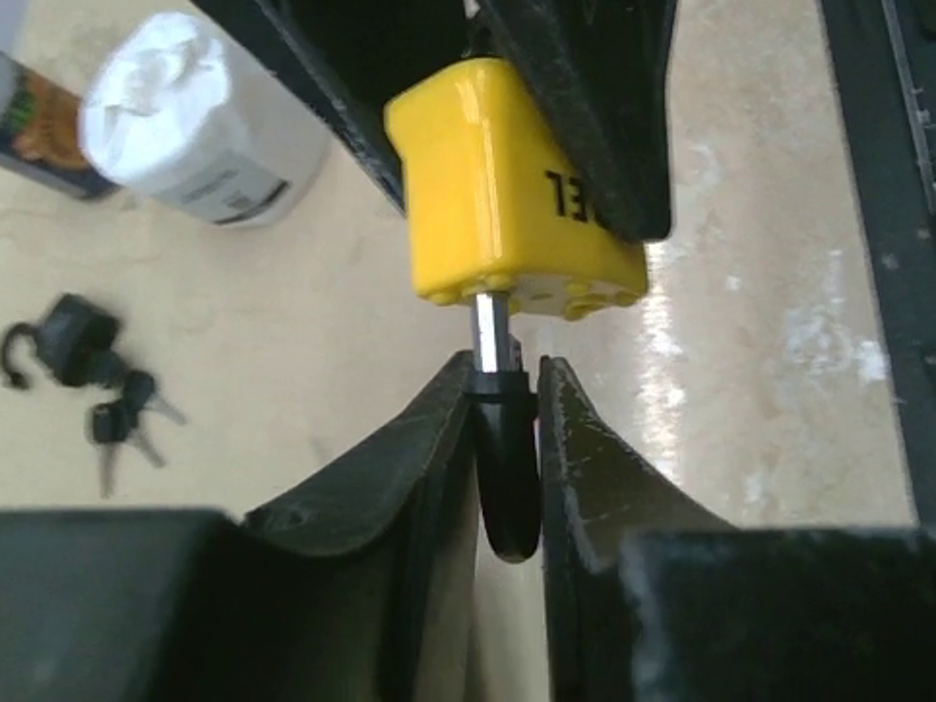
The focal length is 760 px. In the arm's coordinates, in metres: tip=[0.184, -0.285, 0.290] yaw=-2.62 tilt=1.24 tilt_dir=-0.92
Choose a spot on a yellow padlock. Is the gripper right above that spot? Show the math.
Yellow padlock: at (499, 210)
Where the gripper would land: (716, 476)
Gap right in the picture: about 0.014 m, after correcting for the viewing angle (in raw pixels, the point is left of the landing spot)
Gap up in the picture: about 0.015 m
Picture right, in the arm's axes = (cos(yaw), sin(yaw)) = (cos(-2.62), sin(-2.62)) = (-0.867, -0.498)
Picture up, in the arm's axes = (-sin(yaw), cos(yaw)) = (0.498, -0.867)
Move = gap right * picture right + gap up * picture up = 0.014 * (-0.867, -0.498) + 0.015 * (0.498, -0.867) = (-0.005, -0.020) m
New position = tip + move = (0.184, -0.285) + (-0.005, -0.020) = (0.179, -0.305) m
Distance to move = sqrt((-0.005)^2 + (-0.020)^2) = 0.021 m
Lined up (within 0.02 m)? 0.021 >= 0.02, so no
